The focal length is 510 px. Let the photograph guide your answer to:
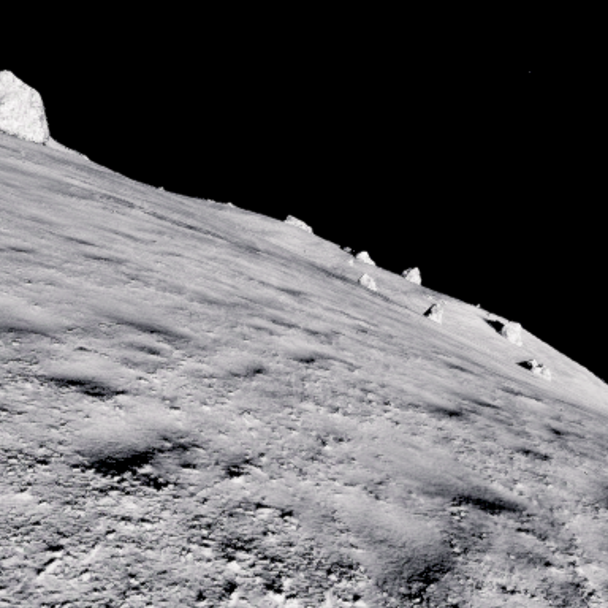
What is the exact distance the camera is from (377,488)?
4688mm

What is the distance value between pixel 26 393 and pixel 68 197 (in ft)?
37.5

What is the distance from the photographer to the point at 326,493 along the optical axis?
4.27 m

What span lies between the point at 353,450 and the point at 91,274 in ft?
15.6

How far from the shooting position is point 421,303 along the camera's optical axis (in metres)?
75.0

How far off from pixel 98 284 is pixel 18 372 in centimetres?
328

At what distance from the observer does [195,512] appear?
3.38 metres

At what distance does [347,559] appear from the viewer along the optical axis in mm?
3576

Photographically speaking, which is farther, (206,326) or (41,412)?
(206,326)

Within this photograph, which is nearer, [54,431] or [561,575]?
[54,431]

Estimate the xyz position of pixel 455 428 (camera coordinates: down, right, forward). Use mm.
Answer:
(1646, 1998, 7092)

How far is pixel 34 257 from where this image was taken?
723 cm

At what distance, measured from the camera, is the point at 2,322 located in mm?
4814

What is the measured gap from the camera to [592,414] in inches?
544

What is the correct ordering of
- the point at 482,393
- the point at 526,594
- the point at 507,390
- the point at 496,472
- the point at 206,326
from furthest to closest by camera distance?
the point at 507,390
the point at 482,393
the point at 206,326
the point at 496,472
the point at 526,594

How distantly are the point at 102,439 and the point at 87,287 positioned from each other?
3706mm

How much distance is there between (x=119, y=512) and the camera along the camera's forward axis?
3092 millimetres

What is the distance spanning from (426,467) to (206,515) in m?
2.86

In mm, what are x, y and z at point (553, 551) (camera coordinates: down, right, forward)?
(2155, 2163, 4775)

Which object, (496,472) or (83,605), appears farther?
(496,472)

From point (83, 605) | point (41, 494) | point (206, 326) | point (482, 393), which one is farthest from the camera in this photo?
point (482, 393)

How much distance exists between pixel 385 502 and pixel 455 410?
3.89 metres

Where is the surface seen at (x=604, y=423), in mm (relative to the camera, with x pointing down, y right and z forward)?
(2672, 6758, 12261)
